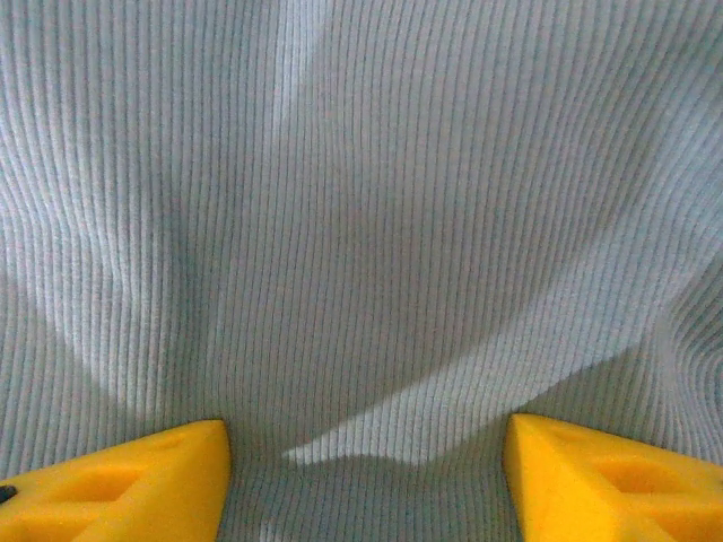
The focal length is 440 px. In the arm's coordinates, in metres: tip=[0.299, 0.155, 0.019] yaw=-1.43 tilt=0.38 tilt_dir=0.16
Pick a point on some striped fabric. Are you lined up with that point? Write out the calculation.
Striped fabric: at (353, 230)
Spot straight below the gripper: (368, 438)
Gap right in the picture ~ -0.002 m
Gap up in the picture ~ 0.044 m
Picture right, in the arm's axes = (cos(yaw), sin(yaw)) = (cos(-1.43), sin(-1.43)) = (0.140, -0.990)
Picture up, in the arm's axes = (-sin(yaw), cos(yaw)) = (0.990, 0.140)
Move = gap right * picture right + gap up * picture up = -0.002 * (0.140, -0.990) + 0.044 * (0.990, 0.140) = (0.043, 0.008) m
Goal = tip + move = (0.299, 0.155) + (0.043, 0.008) = (0.342, 0.163) m
Distance to move = sqrt(0.043**2 + 0.008**2) = 0.044 m
Lined up (within 0.02 m)? 0.044 >= 0.02, so no
